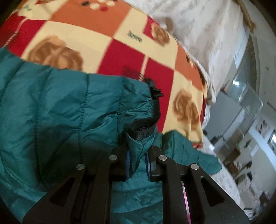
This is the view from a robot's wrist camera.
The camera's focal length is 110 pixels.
Need to know the nearer one: the spot at (192, 39) or the spot at (111, 79). Answer in a sentence.
In this photo, of the spot at (192, 39) and the spot at (111, 79), the one closer to the camera is the spot at (111, 79).

How much distance separates the camera from the spot at (208, 168) (centimetres)? Answer in a sentence.
The spot at (208, 168) sits 32.7 cm from the camera.

Is the spot at (182, 133) more distant from the camera than 90 cm?
No.

between the spot at (83, 38) and the spot at (219, 114) which is further from camera
Answer in a sentence.
Of the spot at (83, 38) and the spot at (219, 114), the camera is farther from the spot at (219, 114).

